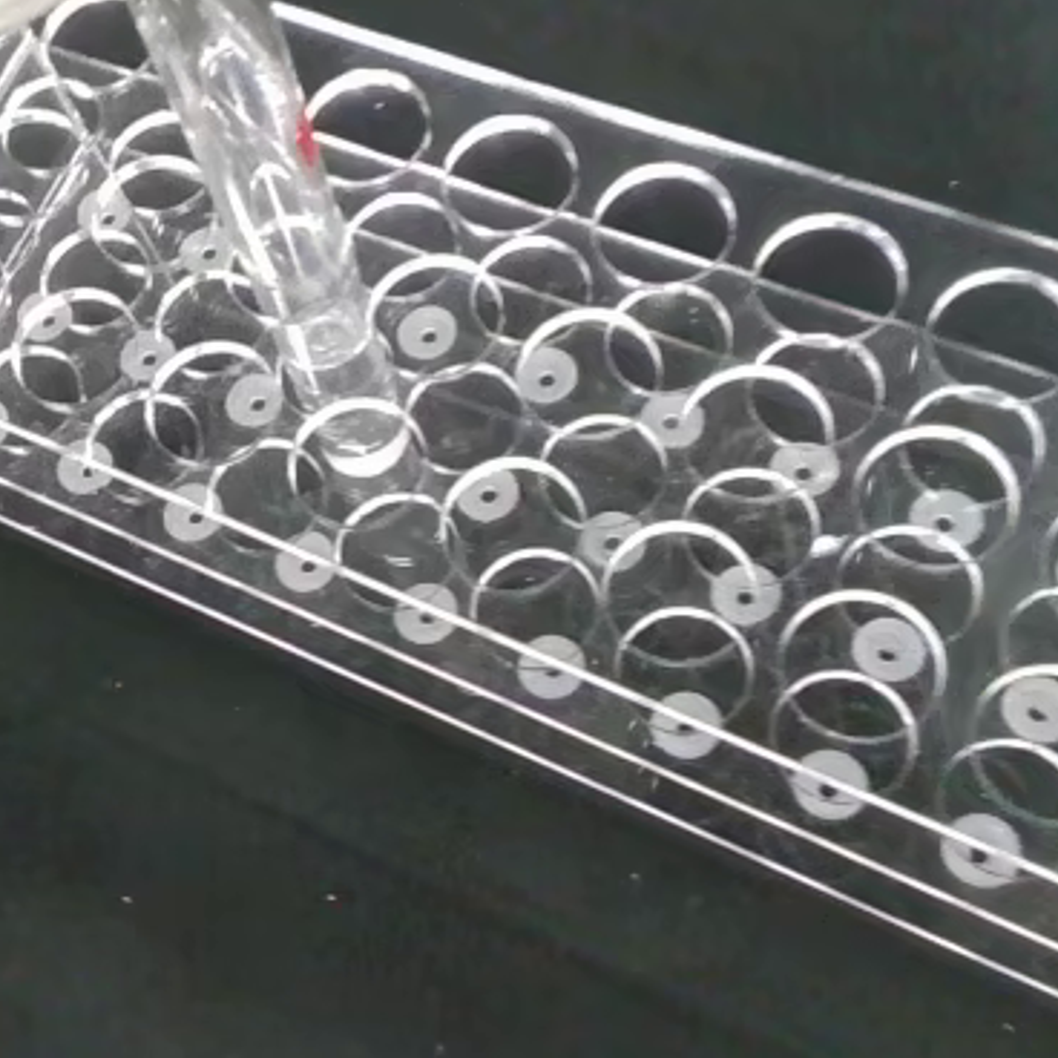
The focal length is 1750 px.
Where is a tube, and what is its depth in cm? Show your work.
Location: (265, 185)
Opposite edges: (198, 163), (308, 127)
Apparent size = √((308 - 198)² + (163 - 127)²) = 116 px
Actual size ≈ 1.5 cm
Distance from the camera = focal length × actual size / apparent size = 1750 × 1.5 / 116 = 22.6 cm
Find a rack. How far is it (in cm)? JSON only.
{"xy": [530, 562], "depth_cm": 30.4}
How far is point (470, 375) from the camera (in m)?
0.316
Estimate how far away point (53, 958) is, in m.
0.299
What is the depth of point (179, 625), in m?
0.316
